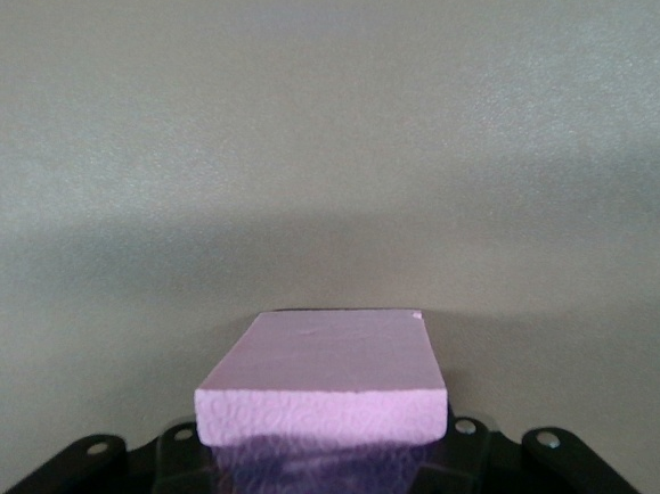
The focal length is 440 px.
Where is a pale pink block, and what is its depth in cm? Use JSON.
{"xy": [331, 377], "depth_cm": 11.1}
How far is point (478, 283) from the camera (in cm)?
16.2
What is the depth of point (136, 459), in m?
0.109
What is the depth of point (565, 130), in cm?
15.5
